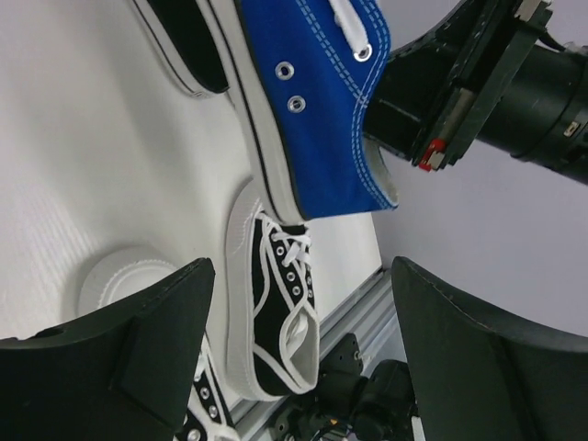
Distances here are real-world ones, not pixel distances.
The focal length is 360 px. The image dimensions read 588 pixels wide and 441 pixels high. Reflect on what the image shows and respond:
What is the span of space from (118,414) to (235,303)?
309 mm

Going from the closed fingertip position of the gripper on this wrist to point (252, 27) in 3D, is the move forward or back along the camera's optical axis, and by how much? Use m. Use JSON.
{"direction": "forward", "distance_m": 0.022}

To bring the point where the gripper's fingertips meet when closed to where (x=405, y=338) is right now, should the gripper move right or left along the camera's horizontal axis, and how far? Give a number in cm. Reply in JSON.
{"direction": "right", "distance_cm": 3.7}

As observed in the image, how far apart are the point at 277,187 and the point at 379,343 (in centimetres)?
51.6

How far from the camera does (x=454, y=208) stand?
62.3 centimetres

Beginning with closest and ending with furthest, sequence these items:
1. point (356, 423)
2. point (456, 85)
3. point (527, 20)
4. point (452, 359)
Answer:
1. point (452, 359)
2. point (527, 20)
3. point (456, 85)
4. point (356, 423)

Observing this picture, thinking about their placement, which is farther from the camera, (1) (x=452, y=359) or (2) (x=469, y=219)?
(2) (x=469, y=219)

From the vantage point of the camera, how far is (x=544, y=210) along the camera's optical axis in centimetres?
54.2

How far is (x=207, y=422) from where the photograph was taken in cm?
26.9

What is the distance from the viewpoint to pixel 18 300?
24.9cm

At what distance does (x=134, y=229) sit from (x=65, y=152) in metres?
0.080

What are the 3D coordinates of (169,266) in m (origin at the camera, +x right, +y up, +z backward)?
(-0.108, -0.038, -0.299)

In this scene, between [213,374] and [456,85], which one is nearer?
[456,85]

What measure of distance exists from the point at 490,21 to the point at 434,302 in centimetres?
15.1

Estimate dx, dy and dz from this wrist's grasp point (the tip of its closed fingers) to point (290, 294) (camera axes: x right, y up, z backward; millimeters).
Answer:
(-9, -55, -211)

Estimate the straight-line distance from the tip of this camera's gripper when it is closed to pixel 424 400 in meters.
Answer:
0.066

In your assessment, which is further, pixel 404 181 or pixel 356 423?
pixel 404 181

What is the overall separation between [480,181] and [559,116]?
43.4cm

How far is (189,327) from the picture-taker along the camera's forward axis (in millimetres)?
119

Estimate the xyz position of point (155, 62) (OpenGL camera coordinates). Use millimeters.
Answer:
(-137, 152, -341)

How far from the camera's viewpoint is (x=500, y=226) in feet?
1.926

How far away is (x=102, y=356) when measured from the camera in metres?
0.068

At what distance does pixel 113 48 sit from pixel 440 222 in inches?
21.94

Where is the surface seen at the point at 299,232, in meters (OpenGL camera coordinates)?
(0.001, -0.013, -0.404)

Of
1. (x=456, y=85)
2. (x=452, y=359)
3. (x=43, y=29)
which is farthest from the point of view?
(x=43, y=29)

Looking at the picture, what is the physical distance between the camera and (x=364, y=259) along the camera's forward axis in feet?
2.032

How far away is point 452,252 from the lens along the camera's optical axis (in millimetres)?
649
